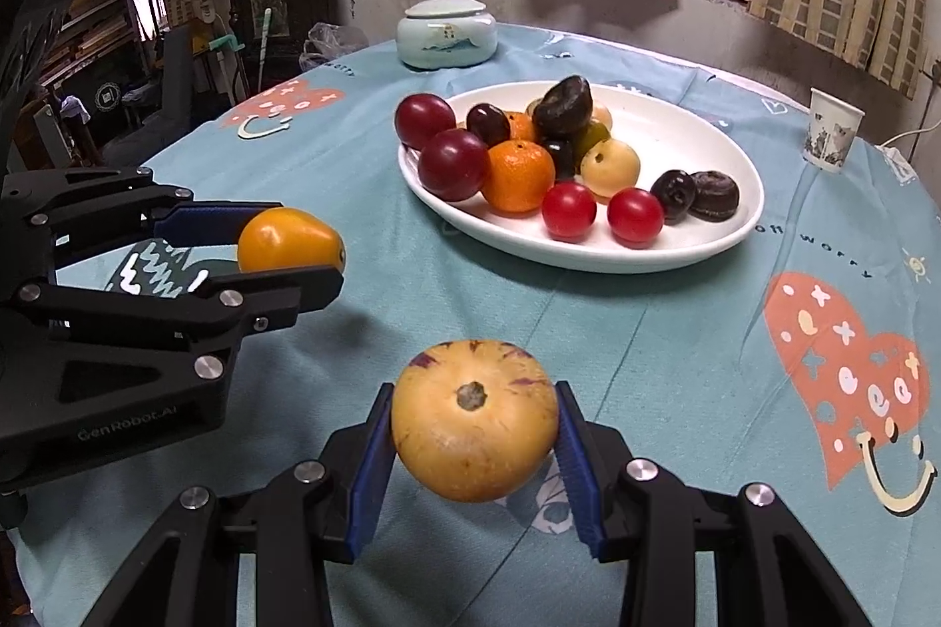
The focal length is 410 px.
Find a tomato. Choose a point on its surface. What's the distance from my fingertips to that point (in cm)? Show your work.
Where the fingertips would meet: pixel (481, 402), depth ≈ 12.9 cm
Tomato: pixel (569, 208), depth ≈ 21.2 cm
Forward = object depth − fingertip depth = 21.2 − 12.9 = 8.3 cm
Right of the fingertips ≈ 4.8 cm
Down from the fingertips ≈ -8.0 cm
Total distance = √(forward² + right² + down²) = √(8.3² + 4.8² + (-8.0)²) = 12.5 cm
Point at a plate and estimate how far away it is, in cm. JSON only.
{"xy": [666, 136], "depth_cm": 30.7}
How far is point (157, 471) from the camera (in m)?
0.13
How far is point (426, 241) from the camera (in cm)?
23.1
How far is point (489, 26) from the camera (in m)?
0.45
